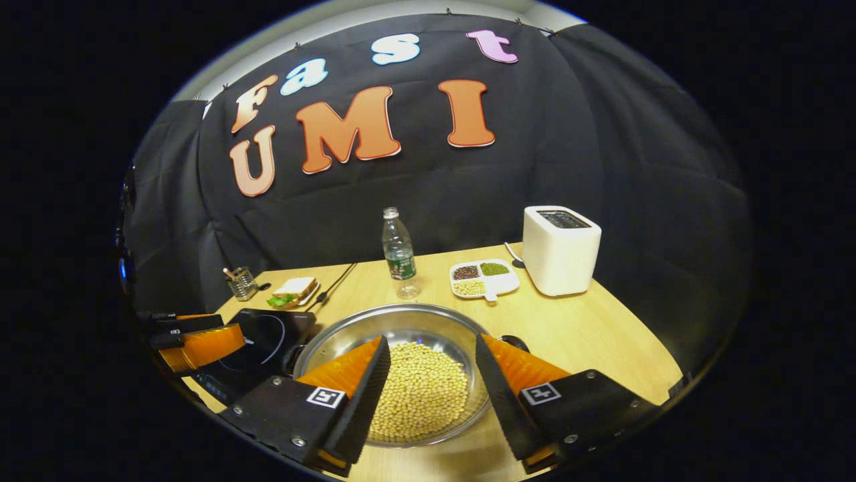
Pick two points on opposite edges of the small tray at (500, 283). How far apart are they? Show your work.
True size ~ 15.8 cm
Opposite edges: (449, 280), (518, 280)
Size in pixels = 518 - 449 = 69 px
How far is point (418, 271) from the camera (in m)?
0.586
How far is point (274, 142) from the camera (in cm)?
59.5
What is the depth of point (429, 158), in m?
0.647
